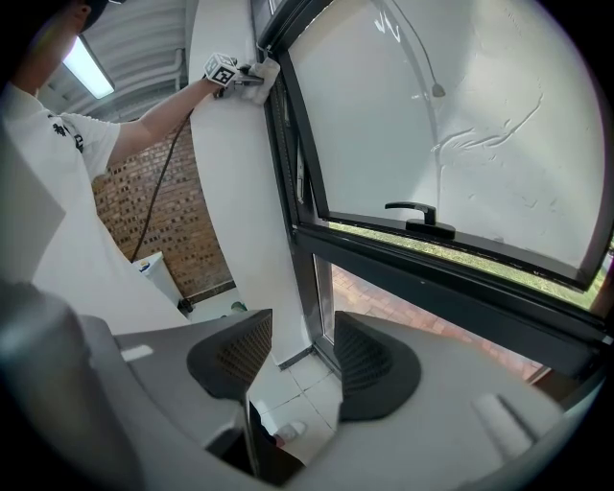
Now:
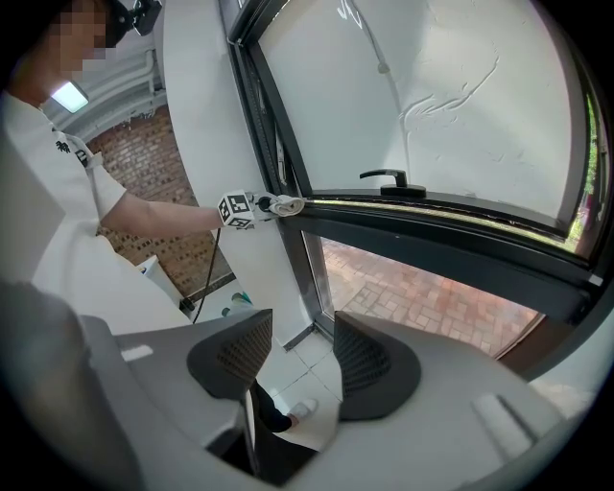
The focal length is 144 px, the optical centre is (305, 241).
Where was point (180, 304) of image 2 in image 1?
[179, 304]
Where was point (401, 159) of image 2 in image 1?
[432, 194]
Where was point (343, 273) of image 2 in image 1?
[349, 295]
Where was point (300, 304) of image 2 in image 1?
[302, 324]
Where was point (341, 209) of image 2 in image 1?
[359, 241]
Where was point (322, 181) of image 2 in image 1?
[341, 204]
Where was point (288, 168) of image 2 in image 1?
[306, 186]
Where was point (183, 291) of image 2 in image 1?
[184, 291]
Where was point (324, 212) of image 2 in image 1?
[341, 240]
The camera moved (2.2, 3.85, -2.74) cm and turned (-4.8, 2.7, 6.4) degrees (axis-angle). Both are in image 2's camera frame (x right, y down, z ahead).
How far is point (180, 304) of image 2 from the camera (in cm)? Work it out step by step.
In image 1: (179, 304)
Lens distortion: too large to triangulate
Estimated depth ≈ 128.0 cm
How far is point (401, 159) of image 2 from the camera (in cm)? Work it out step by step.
In image 1: (432, 194)
Lens distortion: too large to triangulate
Estimated depth ≈ 26.8 cm
